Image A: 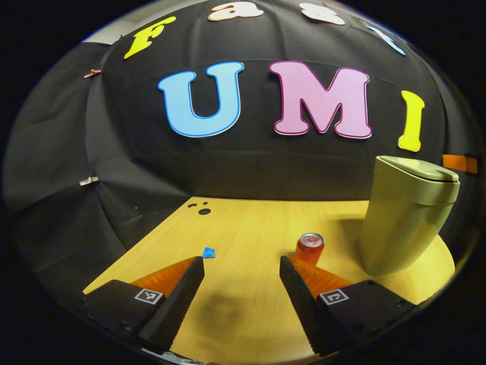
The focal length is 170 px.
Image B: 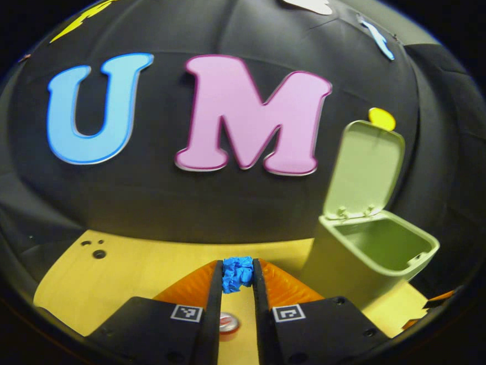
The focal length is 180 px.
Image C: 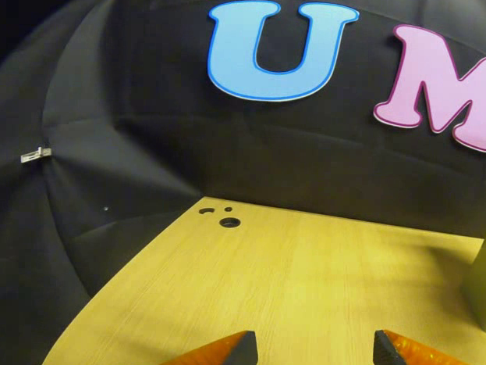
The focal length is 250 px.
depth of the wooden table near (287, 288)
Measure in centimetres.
39.5cm
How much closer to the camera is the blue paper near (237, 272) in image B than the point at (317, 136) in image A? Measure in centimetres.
37.8cm
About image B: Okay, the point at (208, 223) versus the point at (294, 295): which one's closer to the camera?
the point at (294, 295)
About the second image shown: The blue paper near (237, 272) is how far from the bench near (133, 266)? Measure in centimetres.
48.6cm
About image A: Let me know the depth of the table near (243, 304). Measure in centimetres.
25.3cm
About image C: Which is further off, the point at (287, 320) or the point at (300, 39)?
the point at (300, 39)
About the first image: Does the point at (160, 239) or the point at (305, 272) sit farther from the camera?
the point at (160, 239)
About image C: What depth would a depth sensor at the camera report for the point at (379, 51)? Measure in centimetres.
44.1cm
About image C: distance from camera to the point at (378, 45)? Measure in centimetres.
43.6cm
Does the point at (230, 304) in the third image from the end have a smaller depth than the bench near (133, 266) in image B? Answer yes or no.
yes
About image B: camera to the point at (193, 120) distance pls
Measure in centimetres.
36.2cm
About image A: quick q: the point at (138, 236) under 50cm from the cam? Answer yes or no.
no
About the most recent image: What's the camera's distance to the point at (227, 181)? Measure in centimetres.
69.4cm
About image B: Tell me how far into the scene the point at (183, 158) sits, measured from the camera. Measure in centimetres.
38.8cm
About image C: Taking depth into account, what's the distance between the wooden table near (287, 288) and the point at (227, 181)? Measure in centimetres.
38.7cm
